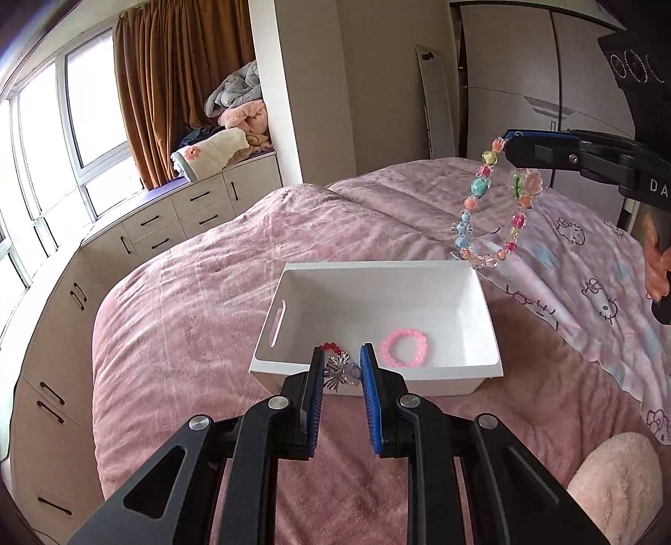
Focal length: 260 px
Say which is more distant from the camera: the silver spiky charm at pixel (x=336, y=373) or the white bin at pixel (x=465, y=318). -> The white bin, it's more distant.
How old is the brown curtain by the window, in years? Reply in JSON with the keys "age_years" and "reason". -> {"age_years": null, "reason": "The curtain's age can't be told from a photo."}
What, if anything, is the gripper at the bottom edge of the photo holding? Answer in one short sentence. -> It doesn't appear to be holding anything; its jaws are open in front of the white box.
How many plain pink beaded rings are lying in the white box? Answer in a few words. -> Just one.
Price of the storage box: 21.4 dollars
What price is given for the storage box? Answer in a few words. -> 21.4 dollars
